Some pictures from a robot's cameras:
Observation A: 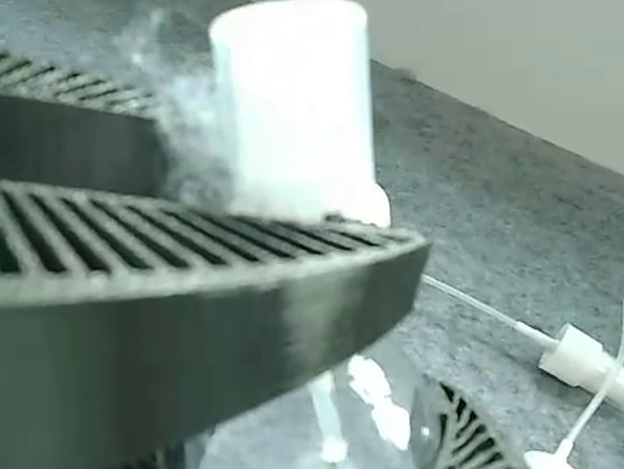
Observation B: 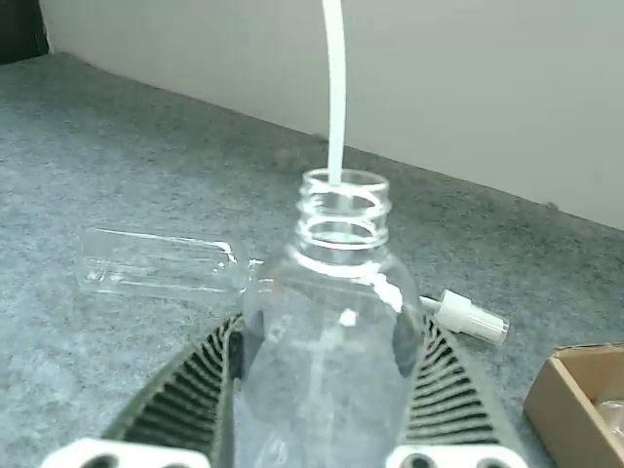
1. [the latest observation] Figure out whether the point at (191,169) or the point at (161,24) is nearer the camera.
The nearer to the camera, of the point at (161,24) and the point at (191,169), is the point at (191,169).
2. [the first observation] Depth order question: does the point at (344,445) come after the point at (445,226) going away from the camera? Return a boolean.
false
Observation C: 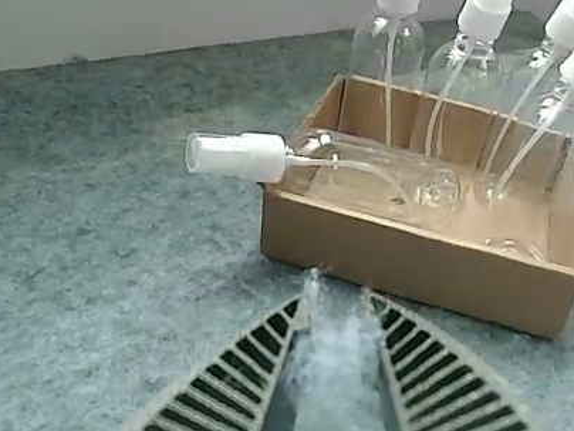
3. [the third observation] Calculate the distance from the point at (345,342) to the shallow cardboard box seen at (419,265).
In the real scene, the point at (345,342) and the shallow cardboard box seen at (419,265) are separated by 183 millimeters, point to point.
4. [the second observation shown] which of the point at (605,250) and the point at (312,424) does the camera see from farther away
Of the point at (605,250) and the point at (312,424), the more remote from the camera is the point at (605,250).
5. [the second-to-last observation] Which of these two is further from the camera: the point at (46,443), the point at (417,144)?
Seen from the camera, of the point at (46,443) and the point at (417,144) the further one is the point at (417,144).
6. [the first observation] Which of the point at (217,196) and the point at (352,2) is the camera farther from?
Between the point at (217,196) and the point at (352,2), the object deeper in the scene is the point at (352,2).
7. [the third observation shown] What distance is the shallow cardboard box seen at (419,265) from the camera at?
In camera coordinates, the shallow cardboard box seen at (419,265) has a depth of 298 millimeters.
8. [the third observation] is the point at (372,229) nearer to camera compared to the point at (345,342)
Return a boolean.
false
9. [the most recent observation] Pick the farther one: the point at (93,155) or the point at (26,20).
Comparing the point at (26,20) and the point at (93,155), the more distant object is the point at (26,20).
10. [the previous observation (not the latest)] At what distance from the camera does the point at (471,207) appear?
The z-distance from the camera to the point at (471,207) is 402 millimeters.
